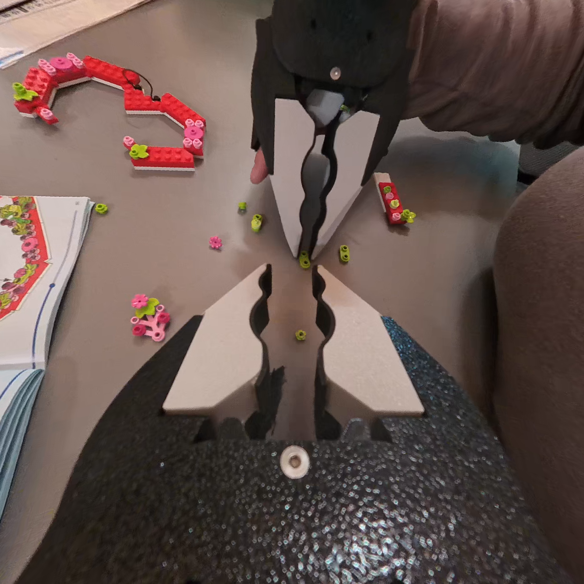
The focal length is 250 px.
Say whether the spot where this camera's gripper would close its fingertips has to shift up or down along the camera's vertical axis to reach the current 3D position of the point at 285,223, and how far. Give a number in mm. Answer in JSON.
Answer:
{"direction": "up", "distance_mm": 35}

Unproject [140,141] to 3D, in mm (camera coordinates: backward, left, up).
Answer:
(-221, 137, 136)

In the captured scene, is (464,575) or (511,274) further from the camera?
(511,274)

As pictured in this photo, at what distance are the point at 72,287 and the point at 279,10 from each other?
0.20 m

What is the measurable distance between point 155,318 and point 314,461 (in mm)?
148

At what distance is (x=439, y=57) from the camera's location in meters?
0.19

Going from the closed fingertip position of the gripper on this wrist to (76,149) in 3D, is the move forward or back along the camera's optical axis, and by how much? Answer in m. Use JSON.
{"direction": "forward", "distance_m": 0.054}

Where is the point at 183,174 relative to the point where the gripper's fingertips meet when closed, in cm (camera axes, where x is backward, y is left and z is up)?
(-6.3, 9.6, 8.8)

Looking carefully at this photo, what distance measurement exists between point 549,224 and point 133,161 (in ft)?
1.00

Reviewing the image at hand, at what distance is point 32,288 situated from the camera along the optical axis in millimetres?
154

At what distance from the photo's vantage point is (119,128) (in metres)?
0.22

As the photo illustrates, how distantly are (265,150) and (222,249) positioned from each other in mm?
79

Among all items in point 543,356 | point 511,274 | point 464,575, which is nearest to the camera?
point 464,575

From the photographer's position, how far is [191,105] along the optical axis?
249 mm

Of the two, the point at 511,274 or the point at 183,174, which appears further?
the point at 183,174

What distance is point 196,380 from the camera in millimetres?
70

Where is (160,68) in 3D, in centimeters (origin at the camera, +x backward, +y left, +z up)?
(-26.3, 14.1, 24.0)

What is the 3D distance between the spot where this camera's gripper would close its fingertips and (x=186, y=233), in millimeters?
99

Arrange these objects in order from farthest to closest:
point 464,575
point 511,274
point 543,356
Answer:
1. point 511,274
2. point 543,356
3. point 464,575

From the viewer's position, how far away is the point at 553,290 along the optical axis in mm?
141

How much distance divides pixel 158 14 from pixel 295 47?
31.6 centimetres

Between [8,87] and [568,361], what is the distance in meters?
0.46

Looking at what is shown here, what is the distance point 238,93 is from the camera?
0.27 m

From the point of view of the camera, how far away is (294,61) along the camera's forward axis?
0.13 metres

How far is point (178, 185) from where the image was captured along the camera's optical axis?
0.691ft

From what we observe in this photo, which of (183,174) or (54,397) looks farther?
(183,174)

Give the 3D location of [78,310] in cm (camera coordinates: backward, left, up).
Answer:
(-16.0, 13.9, -1.2)
